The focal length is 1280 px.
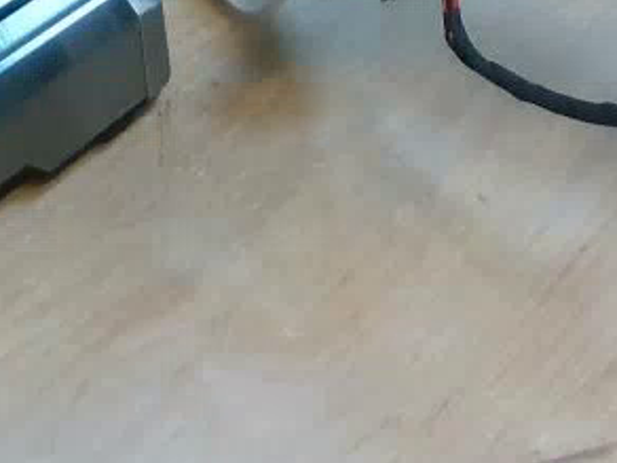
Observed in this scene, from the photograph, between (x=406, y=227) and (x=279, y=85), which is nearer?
(x=406, y=227)

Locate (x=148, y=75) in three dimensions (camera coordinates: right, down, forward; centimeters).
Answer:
(-6.0, -5.9, 48.2)

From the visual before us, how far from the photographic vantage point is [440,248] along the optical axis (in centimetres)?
48.7

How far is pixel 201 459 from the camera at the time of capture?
0.403 m

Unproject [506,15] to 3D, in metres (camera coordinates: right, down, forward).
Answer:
(0.091, -0.099, 0.595)

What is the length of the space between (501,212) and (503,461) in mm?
117

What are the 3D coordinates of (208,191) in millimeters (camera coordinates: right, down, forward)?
(-38, -15, 481)

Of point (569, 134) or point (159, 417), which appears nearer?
point (159, 417)

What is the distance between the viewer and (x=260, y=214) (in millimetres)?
479

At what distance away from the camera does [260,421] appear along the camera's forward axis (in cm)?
41.7

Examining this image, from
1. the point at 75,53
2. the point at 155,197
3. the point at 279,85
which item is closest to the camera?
the point at 75,53

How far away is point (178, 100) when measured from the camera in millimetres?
511

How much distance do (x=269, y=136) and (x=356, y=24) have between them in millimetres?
88

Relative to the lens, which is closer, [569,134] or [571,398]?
[571,398]

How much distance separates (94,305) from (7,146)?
0.061m

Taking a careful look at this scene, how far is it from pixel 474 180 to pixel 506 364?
91 millimetres

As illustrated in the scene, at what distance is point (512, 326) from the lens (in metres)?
0.469

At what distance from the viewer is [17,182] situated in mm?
462

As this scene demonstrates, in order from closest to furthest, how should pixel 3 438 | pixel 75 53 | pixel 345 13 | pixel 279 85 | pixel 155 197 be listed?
pixel 3 438 → pixel 75 53 → pixel 155 197 → pixel 279 85 → pixel 345 13

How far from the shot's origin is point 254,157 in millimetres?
498

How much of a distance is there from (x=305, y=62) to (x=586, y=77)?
0.130 metres

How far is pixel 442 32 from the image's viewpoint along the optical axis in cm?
57.6

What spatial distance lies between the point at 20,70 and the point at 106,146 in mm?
68
